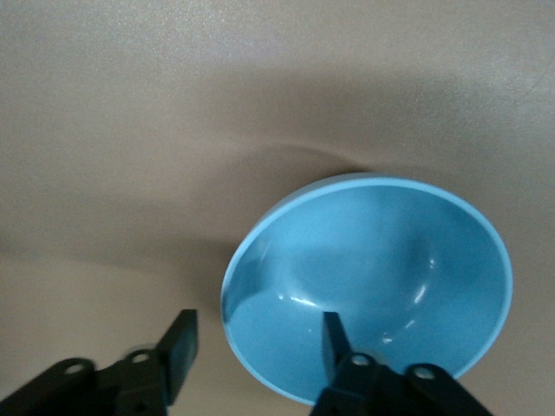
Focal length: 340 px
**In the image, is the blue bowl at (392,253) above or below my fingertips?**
above

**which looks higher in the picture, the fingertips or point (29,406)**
the fingertips

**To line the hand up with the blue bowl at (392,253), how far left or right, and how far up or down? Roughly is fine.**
3 inches to the right and 1 inch up

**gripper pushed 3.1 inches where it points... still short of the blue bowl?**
no

